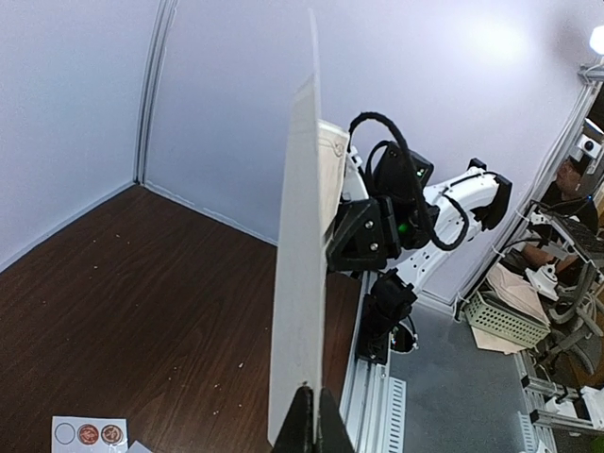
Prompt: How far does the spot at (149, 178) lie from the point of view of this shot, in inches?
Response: Estimated at 34.9 inches.

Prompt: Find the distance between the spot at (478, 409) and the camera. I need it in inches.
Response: About 21.9 inches from the camera.

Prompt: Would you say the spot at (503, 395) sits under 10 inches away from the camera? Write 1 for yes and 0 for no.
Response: 0

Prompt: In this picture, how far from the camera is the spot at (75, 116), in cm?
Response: Roughly 54.0 centimeters.

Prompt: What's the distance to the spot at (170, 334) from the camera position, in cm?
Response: 50.2 centimeters or so.

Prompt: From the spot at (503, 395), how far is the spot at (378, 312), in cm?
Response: My estimate is 39.6 centimeters.

